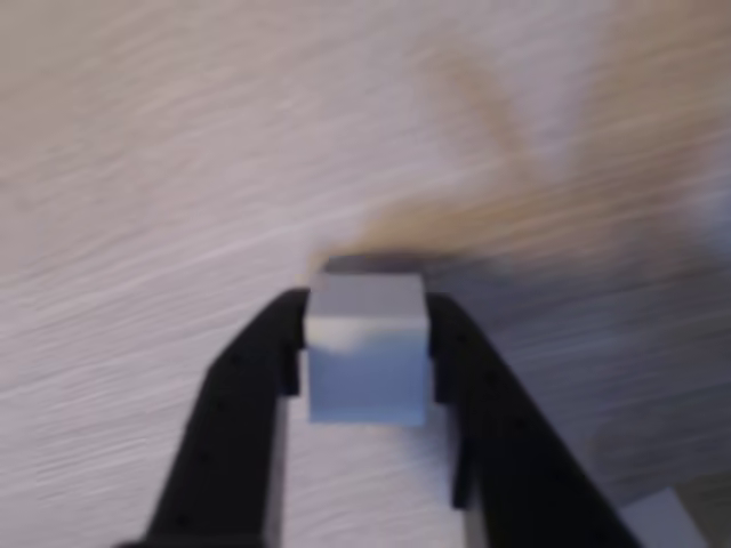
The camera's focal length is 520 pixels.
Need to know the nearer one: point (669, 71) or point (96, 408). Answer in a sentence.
Of point (669, 71) and point (96, 408), the shallower in depth is point (669, 71).

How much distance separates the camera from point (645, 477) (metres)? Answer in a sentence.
The distance from the camera to point (645, 477) comes out to 0.127 m.

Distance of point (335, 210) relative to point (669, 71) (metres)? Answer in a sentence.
As the crow flies, point (669, 71) to point (335, 210) is 0.097 m.

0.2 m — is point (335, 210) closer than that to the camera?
Yes

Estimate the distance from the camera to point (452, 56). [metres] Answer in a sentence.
The distance between the lens and point (452, 56) is 0.115 m.

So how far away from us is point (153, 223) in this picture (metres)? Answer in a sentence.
Point (153, 223) is at a depth of 0.130 m.

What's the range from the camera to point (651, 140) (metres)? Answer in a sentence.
The distance from the camera to point (651, 140) is 0.113 m.

